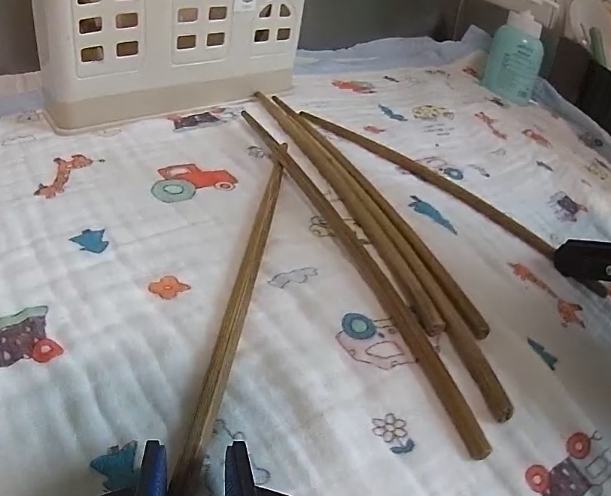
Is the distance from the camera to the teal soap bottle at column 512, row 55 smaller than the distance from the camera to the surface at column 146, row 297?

No.

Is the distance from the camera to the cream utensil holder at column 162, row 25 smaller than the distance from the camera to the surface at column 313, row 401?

No.

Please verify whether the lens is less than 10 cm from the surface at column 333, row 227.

No.

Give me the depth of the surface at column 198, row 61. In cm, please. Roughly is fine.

Approx. 29 cm.

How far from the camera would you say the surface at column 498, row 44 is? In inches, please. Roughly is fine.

Approx. 21 in.

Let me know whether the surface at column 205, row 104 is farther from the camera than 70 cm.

No.

